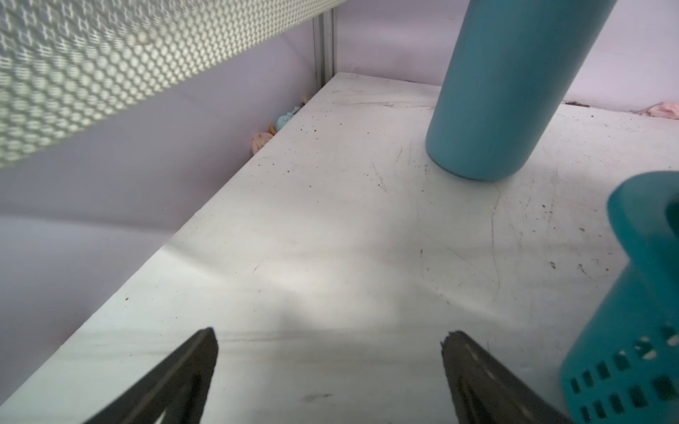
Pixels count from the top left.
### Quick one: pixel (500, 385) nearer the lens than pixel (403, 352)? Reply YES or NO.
YES

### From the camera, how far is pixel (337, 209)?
approx. 0.213 metres

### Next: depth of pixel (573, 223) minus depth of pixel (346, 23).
approx. -0.189 metres

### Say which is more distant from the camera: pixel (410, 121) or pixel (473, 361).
pixel (410, 121)

